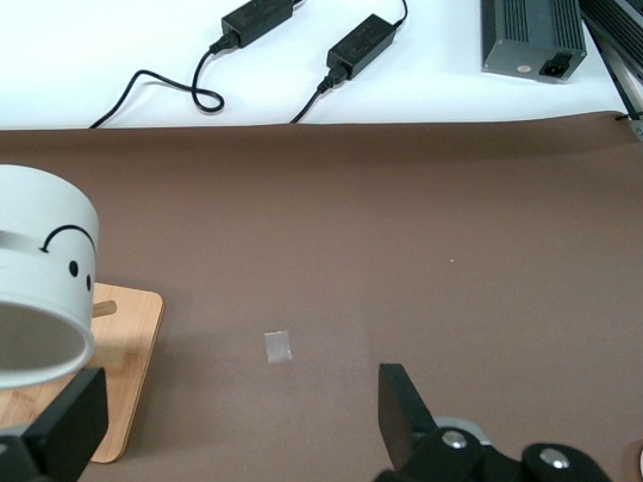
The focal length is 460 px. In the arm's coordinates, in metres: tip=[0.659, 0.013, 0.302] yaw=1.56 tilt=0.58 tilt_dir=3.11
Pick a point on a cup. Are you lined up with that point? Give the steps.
Cup: pixel (1, 279)
Spot straight below the gripper: (261, 419)
Offset right in the image ≈ -0.105 m
Offset up in the image ≈ 0.041 m
Image right, in the arm's axes = (cos(yaw), sin(yaw)) = (cos(1.56), sin(1.56)) = (0.011, 1.000)
Image up, in the arm's axes = (-sin(yaw), cos(yaw)) = (-1.000, 0.011)
Move = offset right × image right + offset up × image up = -0.105 × (0.011, 1.000) + 0.041 × (-1.000, 0.011) = (-0.042, -0.105) m
Target = tip + move = (0.659, 0.013) + (-0.042, -0.105) = (0.617, -0.092) m
Distance to move = √((-0.042)² + (-0.105)²) = 0.113 m
Lined up (within 0.02 m)? 0.113 ≥ 0.02, so no
